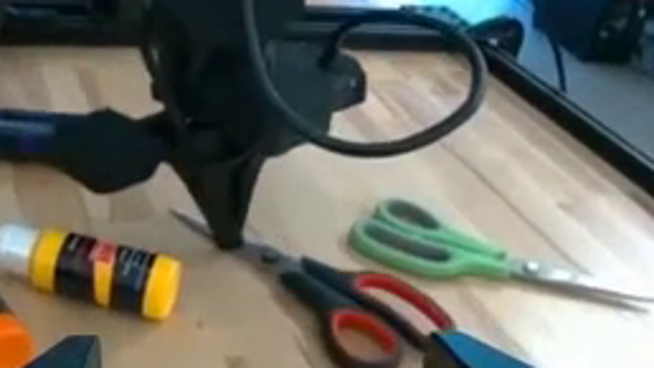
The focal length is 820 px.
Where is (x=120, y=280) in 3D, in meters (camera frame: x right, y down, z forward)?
(-0.107, 0.050, 0.419)

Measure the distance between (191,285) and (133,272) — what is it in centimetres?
5.5

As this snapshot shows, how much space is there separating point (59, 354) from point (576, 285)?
1.629ft

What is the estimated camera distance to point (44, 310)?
42.1cm

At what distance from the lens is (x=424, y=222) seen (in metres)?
0.579

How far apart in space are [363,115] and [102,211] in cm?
28.0

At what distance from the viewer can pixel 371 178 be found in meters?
0.628

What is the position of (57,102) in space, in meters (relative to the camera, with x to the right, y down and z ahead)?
(-0.209, -0.063, 0.626)

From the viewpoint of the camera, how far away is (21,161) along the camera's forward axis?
21.33 inches

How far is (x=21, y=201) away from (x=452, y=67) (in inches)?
19.62

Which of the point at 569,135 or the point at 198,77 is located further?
the point at 569,135

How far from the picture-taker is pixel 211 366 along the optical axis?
41.6 centimetres

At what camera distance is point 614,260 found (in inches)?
23.55

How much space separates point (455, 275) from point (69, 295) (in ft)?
0.785

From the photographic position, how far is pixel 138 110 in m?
0.645

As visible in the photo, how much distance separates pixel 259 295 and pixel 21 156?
0.637ft

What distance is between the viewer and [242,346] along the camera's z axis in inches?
17.05

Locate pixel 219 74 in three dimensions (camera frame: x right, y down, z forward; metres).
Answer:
(-0.055, -0.054, 0.420)

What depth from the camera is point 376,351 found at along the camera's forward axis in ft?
1.485
